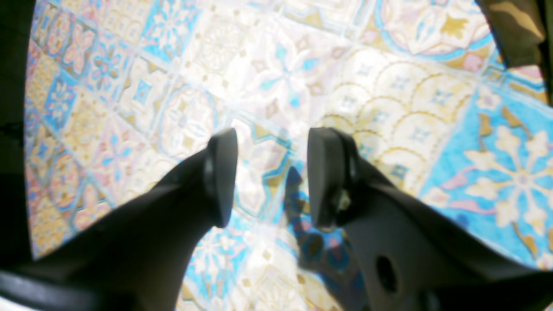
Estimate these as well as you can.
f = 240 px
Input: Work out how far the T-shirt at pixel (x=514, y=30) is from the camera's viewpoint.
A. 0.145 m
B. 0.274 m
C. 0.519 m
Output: A
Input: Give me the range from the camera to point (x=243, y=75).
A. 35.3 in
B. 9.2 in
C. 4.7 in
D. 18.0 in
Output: B
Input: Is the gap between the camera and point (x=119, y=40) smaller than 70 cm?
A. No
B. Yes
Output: B
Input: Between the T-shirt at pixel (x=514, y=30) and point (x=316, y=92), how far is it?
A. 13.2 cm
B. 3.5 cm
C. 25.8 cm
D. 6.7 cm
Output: A
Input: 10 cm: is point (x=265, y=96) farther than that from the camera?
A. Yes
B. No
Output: A
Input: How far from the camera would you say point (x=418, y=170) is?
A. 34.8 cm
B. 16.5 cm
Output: B
